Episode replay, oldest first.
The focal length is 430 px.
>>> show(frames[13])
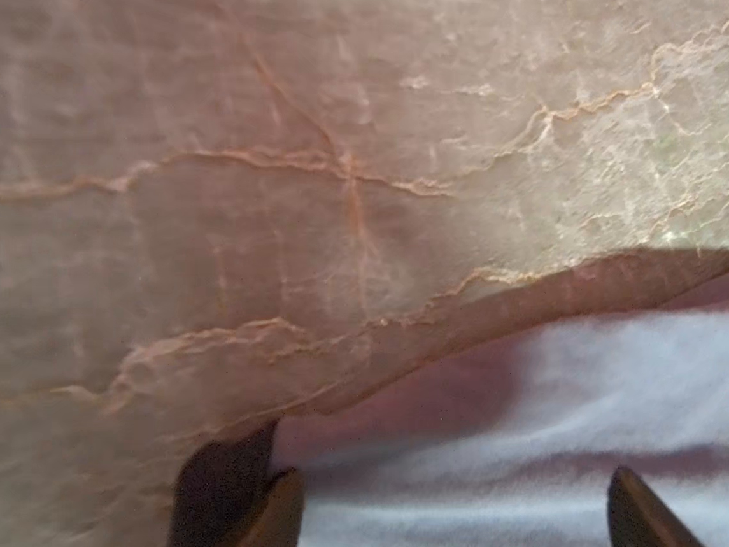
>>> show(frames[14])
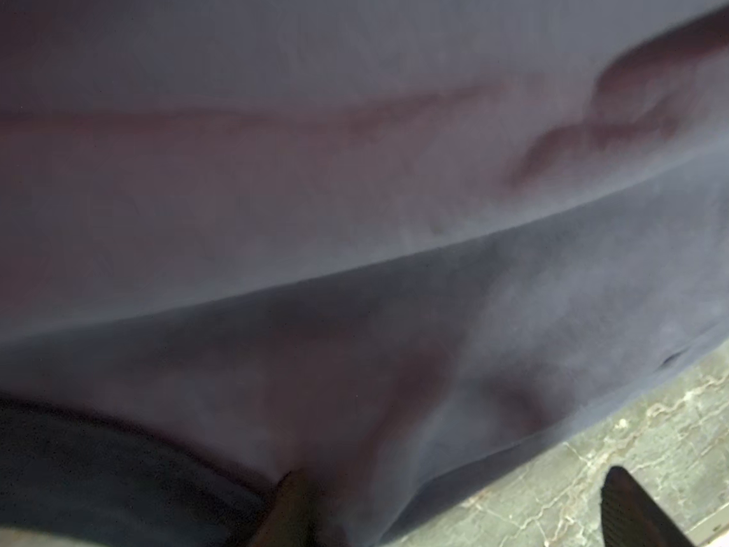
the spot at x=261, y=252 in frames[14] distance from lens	95 mm
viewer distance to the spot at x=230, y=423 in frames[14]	103 mm
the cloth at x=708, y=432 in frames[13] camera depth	140 mm
